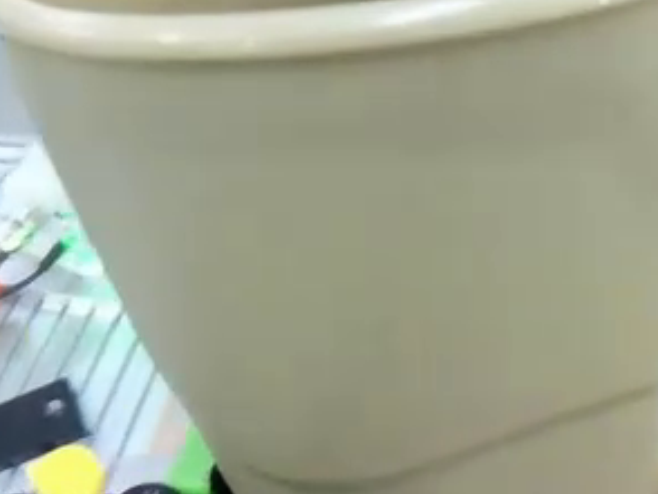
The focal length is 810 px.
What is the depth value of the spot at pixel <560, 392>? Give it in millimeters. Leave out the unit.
76
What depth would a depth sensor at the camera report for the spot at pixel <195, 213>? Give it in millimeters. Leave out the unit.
63
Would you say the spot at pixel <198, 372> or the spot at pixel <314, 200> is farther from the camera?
spot at pixel <198, 372>
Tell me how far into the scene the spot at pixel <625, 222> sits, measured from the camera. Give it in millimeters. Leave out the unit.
63
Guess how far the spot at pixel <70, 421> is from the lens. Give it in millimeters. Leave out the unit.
659
